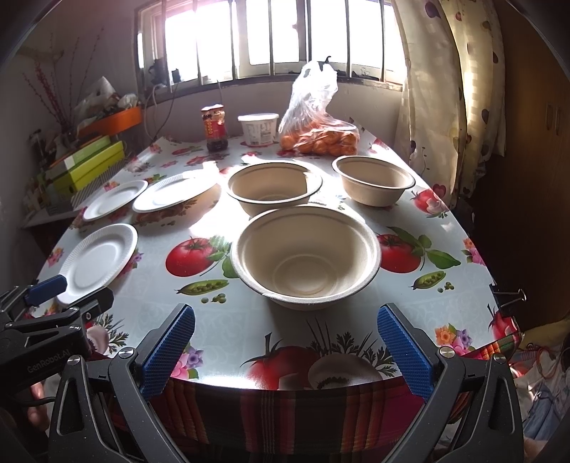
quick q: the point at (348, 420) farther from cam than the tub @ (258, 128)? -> nope
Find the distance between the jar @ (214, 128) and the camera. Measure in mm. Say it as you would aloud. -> five hundred forty-one millimetres
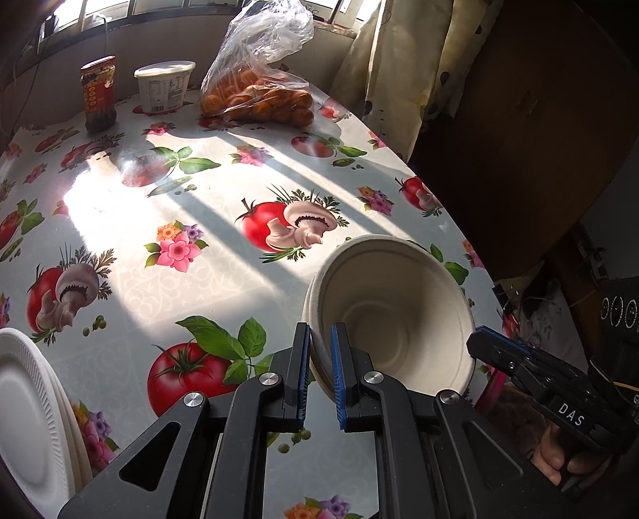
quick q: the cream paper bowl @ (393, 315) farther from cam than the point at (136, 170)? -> nope
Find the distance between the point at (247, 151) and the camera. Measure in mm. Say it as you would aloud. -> two hundred ninety-seven millimetres
